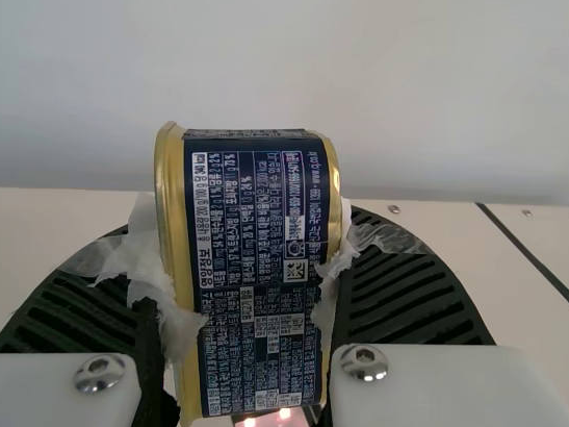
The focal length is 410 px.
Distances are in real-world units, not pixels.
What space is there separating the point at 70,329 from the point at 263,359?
0.167ft

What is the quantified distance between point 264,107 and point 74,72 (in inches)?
6.93

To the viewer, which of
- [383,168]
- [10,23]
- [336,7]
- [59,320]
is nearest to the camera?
[59,320]

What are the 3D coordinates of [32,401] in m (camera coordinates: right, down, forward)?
(-0.038, 0.029, 0.061)

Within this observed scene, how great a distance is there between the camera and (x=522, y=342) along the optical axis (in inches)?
15.70

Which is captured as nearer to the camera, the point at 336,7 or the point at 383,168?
the point at 336,7

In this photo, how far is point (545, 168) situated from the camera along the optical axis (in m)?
0.624

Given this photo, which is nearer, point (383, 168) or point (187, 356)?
point (187, 356)

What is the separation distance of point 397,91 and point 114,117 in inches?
11.58

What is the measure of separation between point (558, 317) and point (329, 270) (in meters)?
0.465

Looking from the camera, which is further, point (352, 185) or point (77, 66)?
point (352, 185)

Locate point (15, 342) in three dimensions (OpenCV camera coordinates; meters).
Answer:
(-0.052, 0.025, 0.078)

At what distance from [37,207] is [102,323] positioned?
0.893 feet

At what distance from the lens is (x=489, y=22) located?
417mm

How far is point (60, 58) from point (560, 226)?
674mm

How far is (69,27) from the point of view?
32.1cm

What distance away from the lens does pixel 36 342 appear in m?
0.080

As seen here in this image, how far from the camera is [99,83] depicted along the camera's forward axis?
358mm

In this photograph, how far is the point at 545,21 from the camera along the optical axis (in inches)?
16.98

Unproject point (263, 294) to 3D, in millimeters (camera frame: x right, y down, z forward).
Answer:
(-5, 21, 106)

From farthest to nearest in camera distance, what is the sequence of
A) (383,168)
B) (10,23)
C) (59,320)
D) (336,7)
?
(383,168), (336,7), (10,23), (59,320)

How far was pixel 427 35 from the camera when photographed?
1.339 feet

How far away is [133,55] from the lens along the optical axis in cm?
35.0
